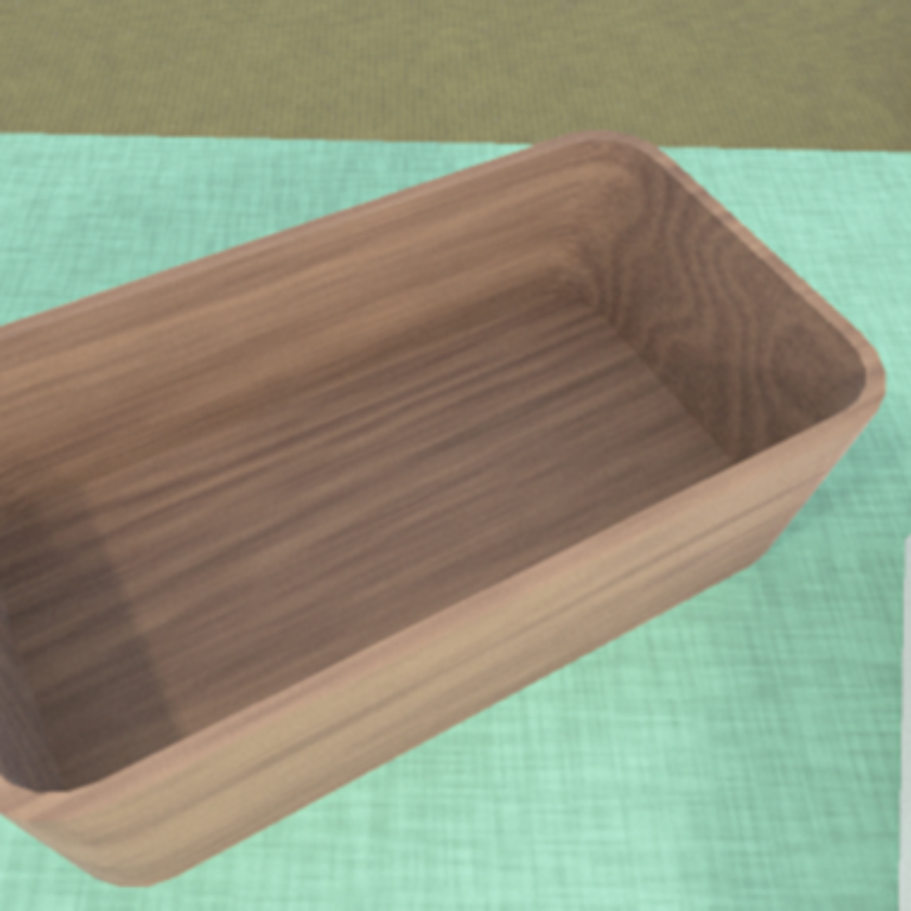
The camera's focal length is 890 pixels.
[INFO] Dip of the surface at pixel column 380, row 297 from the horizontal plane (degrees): 90
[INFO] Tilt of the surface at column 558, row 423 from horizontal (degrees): 0
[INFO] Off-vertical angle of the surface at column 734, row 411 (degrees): 0
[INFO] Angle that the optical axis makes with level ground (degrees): 55
